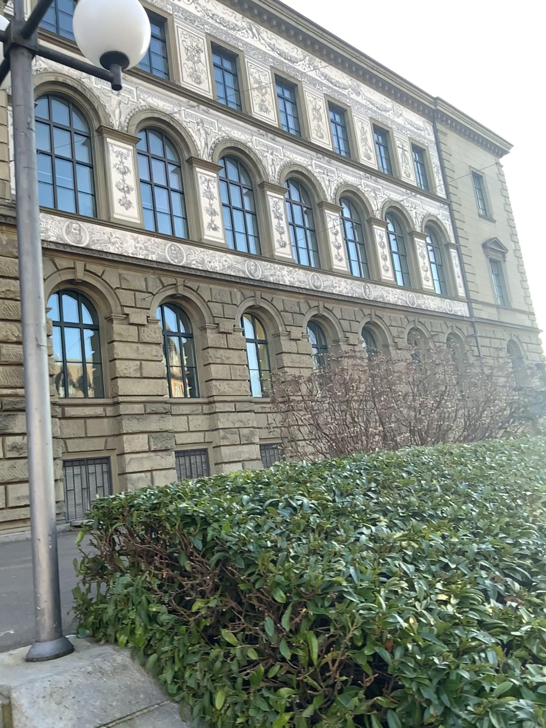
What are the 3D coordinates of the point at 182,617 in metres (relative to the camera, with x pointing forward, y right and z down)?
(2.47, -0.37, 1.06)

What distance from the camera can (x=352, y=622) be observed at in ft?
6.40

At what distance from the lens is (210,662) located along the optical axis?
2275mm

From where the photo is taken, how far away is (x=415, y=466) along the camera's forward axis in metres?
3.35

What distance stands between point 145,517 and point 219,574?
0.58 m

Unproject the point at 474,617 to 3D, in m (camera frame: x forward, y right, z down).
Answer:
(1.98, 0.66, 0.85)

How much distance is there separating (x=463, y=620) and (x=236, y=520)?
0.91 meters

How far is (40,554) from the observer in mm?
2797

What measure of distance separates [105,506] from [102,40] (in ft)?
9.19

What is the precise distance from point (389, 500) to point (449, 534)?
0.33 metres

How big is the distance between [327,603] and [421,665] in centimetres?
40

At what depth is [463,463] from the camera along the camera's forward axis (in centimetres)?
349

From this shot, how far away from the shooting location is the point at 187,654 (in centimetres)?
238

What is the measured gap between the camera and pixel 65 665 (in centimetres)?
256

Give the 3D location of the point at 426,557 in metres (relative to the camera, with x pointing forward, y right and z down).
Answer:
(2.31, 0.59, 0.77)

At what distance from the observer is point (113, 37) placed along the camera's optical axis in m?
3.74

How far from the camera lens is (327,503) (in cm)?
266
